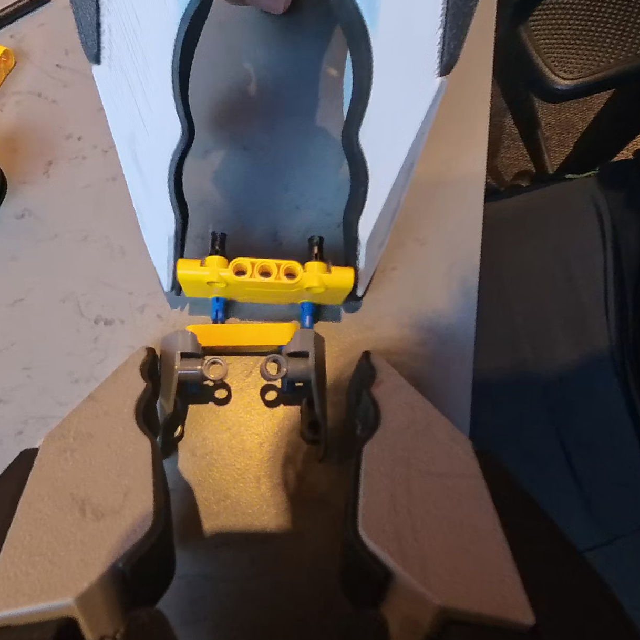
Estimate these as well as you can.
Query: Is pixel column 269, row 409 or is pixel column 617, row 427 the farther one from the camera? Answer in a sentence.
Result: Checking pixel column 269, row 409 against pixel column 617, row 427, the farther from the camera turns out to be pixel column 617, row 427.
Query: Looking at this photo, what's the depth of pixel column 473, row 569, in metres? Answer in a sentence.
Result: The depth at pixel column 473, row 569 is 0.065m.
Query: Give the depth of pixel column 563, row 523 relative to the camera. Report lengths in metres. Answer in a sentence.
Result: Looking through the camera, pixel column 563, row 523 is about 0.259m away.
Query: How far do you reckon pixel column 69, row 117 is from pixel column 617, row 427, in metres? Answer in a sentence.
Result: The segment joining pixel column 69, row 117 and pixel column 617, row 427 has a length of 0.329m.
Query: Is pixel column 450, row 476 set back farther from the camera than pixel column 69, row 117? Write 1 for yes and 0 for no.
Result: 0
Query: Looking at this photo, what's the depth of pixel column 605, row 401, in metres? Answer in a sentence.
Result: The depth of pixel column 605, row 401 is 0.275m.
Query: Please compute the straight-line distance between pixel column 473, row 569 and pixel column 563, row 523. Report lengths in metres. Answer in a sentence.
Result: Taking depth into account, pixel column 473, row 569 and pixel column 563, row 523 are 0.243m apart.
